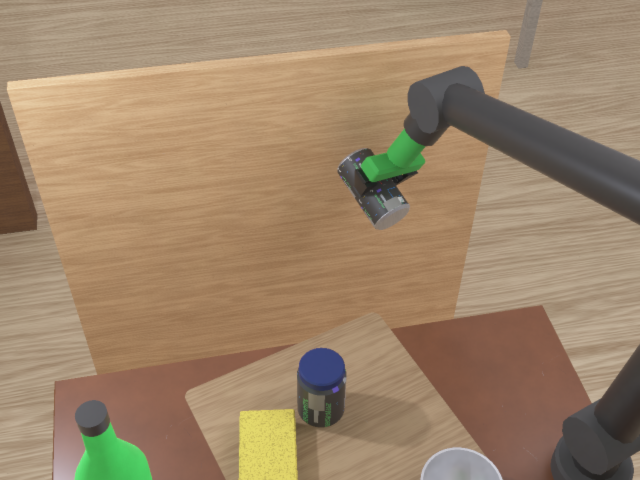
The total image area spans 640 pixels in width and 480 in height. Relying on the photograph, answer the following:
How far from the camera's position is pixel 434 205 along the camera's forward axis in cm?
151.2

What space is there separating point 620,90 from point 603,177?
2127mm

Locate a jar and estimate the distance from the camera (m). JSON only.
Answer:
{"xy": [321, 387], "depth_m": 1.045}

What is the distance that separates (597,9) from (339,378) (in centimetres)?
257.7

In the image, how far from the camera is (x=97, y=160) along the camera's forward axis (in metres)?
1.286

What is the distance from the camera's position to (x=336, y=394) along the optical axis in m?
1.063

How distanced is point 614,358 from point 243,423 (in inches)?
48.98

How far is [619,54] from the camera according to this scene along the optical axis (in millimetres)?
2943

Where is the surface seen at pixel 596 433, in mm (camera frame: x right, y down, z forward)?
(320, 224, 953)

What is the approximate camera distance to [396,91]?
130.7 cm

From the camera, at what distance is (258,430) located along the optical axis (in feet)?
3.521

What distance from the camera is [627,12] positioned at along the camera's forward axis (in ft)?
10.314

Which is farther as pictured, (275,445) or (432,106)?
(432,106)

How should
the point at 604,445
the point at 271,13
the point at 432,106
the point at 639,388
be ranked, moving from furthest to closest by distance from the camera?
the point at 271,13
the point at 432,106
the point at 604,445
the point at 639,388

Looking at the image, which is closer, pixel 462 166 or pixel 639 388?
pixel 639 388

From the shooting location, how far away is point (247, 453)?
1050 millimetres

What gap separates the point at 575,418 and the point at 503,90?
1967 mm

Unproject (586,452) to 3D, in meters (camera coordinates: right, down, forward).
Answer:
(0.319, 0.254, 0.985)
